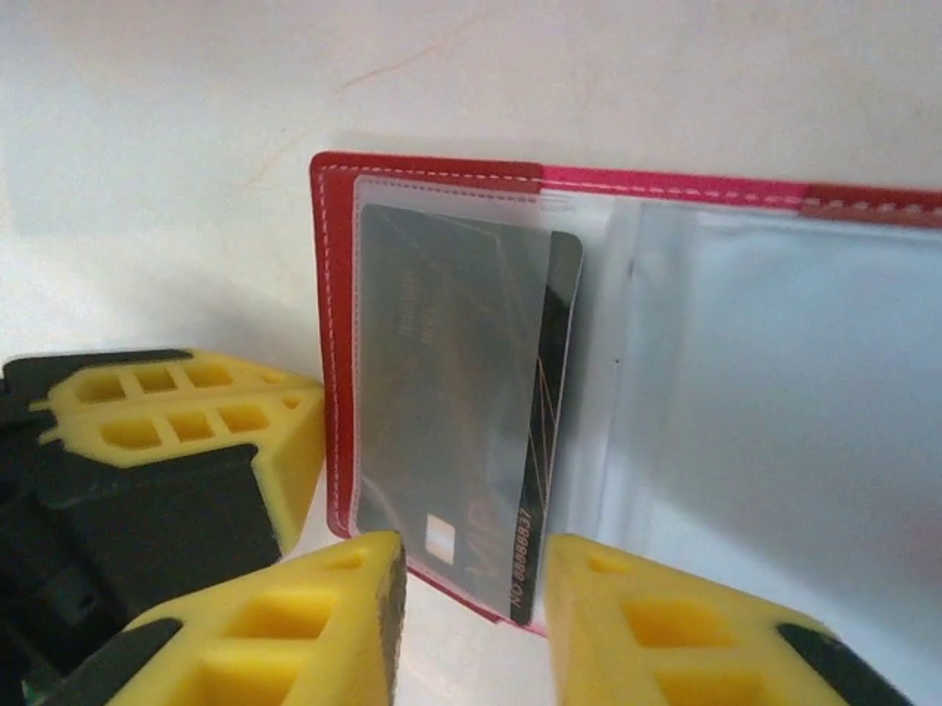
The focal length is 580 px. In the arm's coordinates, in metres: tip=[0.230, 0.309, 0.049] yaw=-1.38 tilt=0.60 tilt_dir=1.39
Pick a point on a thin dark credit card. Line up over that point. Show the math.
Thin dark credit card: pixel (462, 300)
Where the gripper would land: (561, 479)
Gap right in the image ~ -0.025 m
Gap up in the image ~ 0.035 m
Image right, in the arm's axes = (cos(yaw), sin(yaw)) = (cos(-1.38), sin(-1.38)) = (0.190, -0.982)
Image up, in the arm's axes = (-sin(yaw), cos(yaw)) = (0.982, 0.190)
Move = gap right * image right + gap up * image up = -0.025 * (0.190, -0.982) + 0.035 * (0.982, 0.190) = (0.030, 0.031) m
Goal = tip + move = (0.230, 0.309) + (0.030, 0.031) = (0.260, 0.340) m
Length of the move = sqrt(0.030**2 + 0.031**2) = 0.043 m
Lined up before moving (within 0.02 m)? 0.043 >= 0.02, so no
